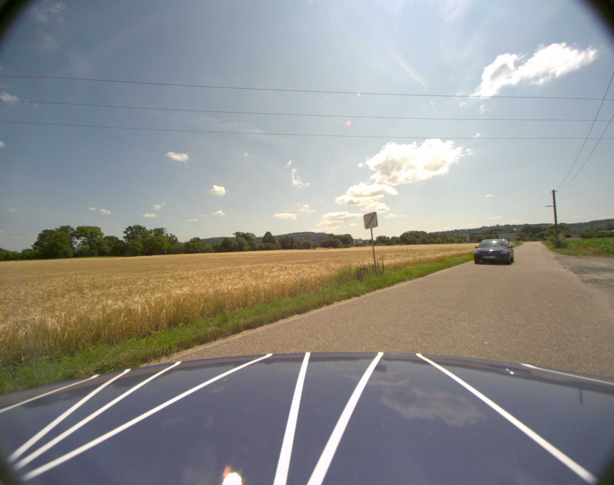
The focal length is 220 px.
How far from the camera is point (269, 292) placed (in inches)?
258

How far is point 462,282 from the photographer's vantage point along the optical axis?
854 centimetres

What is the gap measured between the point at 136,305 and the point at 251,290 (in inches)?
105

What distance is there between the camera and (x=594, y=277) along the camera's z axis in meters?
8.89

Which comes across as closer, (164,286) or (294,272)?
(164,286)

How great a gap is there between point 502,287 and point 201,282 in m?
10.4

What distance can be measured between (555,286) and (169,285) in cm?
1324

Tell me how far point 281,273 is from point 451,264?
35.5ft

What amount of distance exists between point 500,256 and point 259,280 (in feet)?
51.4

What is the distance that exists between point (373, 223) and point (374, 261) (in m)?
5.50

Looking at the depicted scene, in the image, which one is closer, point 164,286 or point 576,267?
point 164,286

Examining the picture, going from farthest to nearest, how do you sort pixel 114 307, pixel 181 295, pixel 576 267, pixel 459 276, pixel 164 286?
pixel 576 267 > pixel 459 276 > pixel 164 286 > pixel 181 295 > pixel 114 307

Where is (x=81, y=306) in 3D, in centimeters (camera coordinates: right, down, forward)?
(-512, 138, 487)

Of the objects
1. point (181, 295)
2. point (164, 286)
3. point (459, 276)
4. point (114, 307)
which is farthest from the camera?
point (459, 276)

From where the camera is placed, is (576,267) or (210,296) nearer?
(210,296)

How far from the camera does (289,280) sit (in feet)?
25.1

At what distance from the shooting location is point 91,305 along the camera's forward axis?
482 centimetres

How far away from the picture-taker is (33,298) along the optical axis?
5.47 meters

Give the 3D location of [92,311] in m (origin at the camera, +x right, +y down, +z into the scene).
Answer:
(-4.44, 1.38, 4.43)

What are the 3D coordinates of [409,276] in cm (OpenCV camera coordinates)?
(438, 133, 928)

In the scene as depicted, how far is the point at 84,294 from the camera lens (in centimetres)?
579

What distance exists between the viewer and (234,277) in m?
8.01

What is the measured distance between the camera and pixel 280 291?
6.84 m
